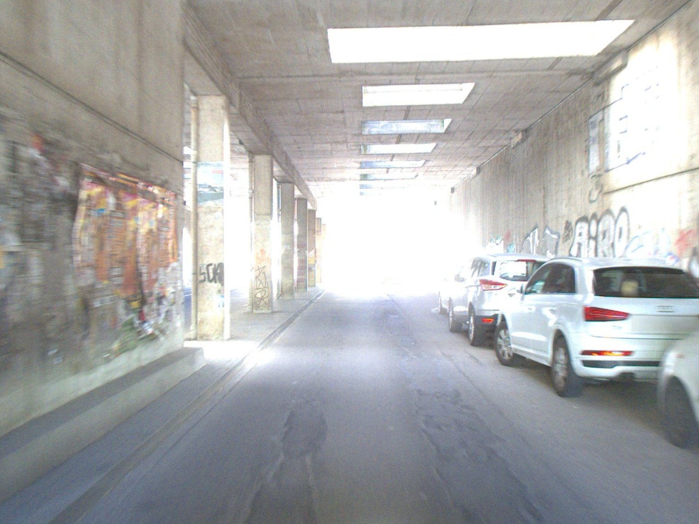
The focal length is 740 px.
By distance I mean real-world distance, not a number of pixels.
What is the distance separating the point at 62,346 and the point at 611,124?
1148 cm

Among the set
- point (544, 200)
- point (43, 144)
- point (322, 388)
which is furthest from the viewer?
point (544, 200)

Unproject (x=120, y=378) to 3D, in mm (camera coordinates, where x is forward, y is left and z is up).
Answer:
(7147, 2201, -1063)

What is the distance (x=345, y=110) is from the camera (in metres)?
17.4

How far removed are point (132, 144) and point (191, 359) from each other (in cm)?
270

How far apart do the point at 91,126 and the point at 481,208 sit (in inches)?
934

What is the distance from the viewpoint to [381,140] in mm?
21830

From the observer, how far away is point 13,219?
15.9 ft

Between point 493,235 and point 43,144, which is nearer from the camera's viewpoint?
point 43,144

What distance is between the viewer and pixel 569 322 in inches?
334

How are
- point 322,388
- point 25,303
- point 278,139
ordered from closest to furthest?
point 25,303
point 322,388
point 278,139

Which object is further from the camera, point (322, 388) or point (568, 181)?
point (568, 181)

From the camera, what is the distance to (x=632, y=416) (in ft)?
24.8

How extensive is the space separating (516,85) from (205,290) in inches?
300

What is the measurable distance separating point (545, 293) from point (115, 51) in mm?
5924

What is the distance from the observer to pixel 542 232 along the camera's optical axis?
1940 centimetres

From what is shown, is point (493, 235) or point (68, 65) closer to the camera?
point (68, 65)

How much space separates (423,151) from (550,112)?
273 inches

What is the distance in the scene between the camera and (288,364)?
1111 centimetres

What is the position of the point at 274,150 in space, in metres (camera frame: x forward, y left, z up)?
(20.50, 2.07, 2.95)

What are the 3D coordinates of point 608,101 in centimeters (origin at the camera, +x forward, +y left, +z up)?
(1419, -497, 292)

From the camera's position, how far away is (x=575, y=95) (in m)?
16.4

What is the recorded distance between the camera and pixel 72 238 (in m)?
5.93
